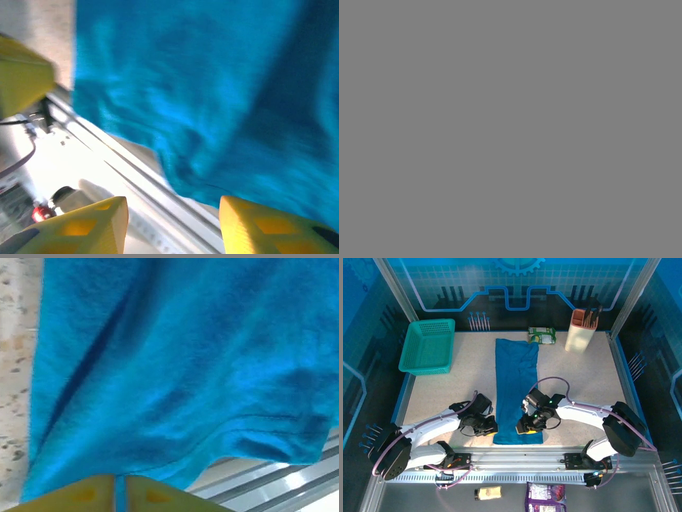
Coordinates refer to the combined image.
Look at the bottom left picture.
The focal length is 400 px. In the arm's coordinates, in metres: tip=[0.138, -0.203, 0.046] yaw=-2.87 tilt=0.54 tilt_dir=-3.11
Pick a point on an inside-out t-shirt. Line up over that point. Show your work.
Inside-out t-shirt: pixel (226, 289)
Where the gripper would land: (68, 421)
Error right in the picture: about 0.057 m
Error up in the picture: about 0.026 m
Picture right, in the arm's axes = (cos(yaw), sin(yaw)) = (cos(-2.87), sin(-2.87)) = (-0.963, -0.268)
Picture up, in the arm's axes = (-sin(yaw), cos(yaw)) = (0.268, -0.963)
Move = error right * picture right + error up * picture up = 0.057 * (-0.963, -0.268) + 0.026 * (0.268, -0.963) = (-0.048, -0.040) m
Target = tip + move = (0.138, -0.203) + (-0.048, -0.040) = (0.090, -0.243) m
Distance to move = sqrt((-0.048)^2 + (-0.040)^2) = 0.062 m
Lined up already (within 0.02 m)? 0.062 >= 0.02, so no
